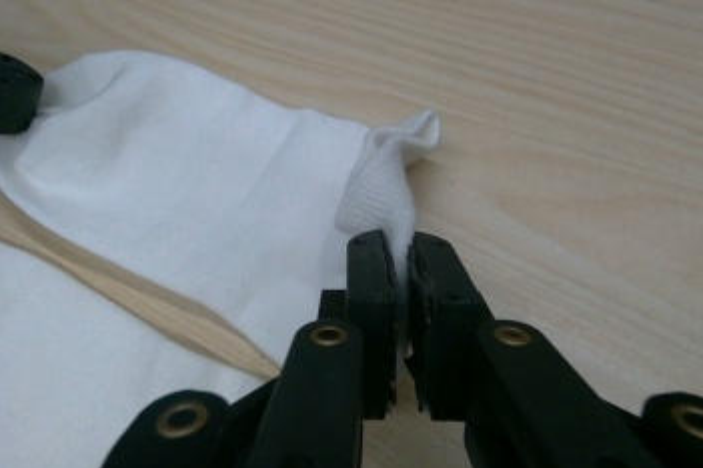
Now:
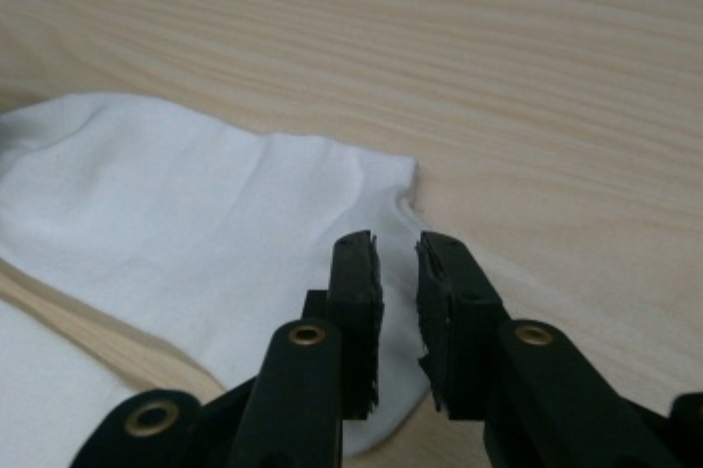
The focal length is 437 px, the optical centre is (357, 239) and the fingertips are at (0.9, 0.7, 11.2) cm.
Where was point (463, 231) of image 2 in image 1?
[492, 202]
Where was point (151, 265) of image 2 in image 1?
[183, 229]
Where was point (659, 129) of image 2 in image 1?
[677, 113]
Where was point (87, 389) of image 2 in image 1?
[128, 343]
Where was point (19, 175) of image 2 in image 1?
[44, 137]
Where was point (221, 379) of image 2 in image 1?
[256, 341]
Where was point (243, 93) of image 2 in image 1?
[271, 64]
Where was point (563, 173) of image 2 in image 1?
[587, 151]
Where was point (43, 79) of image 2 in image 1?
[62, 42]
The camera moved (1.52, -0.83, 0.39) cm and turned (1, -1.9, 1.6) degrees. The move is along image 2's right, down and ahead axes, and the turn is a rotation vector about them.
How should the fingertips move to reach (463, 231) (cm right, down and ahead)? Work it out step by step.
Match in image 1: (492, 202)
Lens distortion: small
Without the rotation = (492, 202) rotated by (-1, 1.9, -1.6) degrees = (507, 205)
Parallax in x = 507 - 463 = 44 px
Pixels from centre = 507 - 357 = 150 px
Depth = (focal length * move right - pixels from centre * move ahead) / parallax = (437 * 1.52 - 150 * 0.39) / 44 = (664.24 - 58.5) / 44 = 605.74 / 44 = 13.8 cm
Right of the camera = (x - centre x) * depth / focal length = (463 - 357) * 13.8 / 437 = 3.3 cm
Down from the camera = (y - centre y) * depth / focal length = (231 - 239) * 13.8 / 437 = -0.3 cm
Offset = (right, down, depth) - fingertips = (3.3, -0.3, 13.8) - (0.9, 0.7, 11.2) = (2.4, -1.0, 2.6) cm
If I closed now, would that point be between the fingertips? no
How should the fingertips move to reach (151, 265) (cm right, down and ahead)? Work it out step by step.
Match in image 1: (183, 229)
Lens distortion: small
Without the rotation = (183, 229) rotated by (-1, 1.9, -1.6) degrees = (199, 241)
Parallax in x = 199 - 151 = 48 px
Pixels from centre = 199 - 357 = -158 px
Depth = (focal length * move right - pixels from centre * move ahead) / parallax = (437 * 1.52 - (-158) * 0.39) / 48 = (664.24 - (-61.62)) / 48 = 725.86 / 48 = 15.1 cm
Right of the camera = (x - centre x) * depth / focal length = (151 - 357) * 15.1 / 437 = -7.1 cm
Down from the camera = (y - centre y) * depth / focal length = (265 - 239) * 15.1 / 437 = 0.9 cm
Offset = (right, down, depth) - fingertips = (-7.1, 0.9, 15.1) - (0.9, 0.7, 11.2) = (-8.0, 0.2, 3.9) cm
If I closed now, would that point be between the fingertips? no
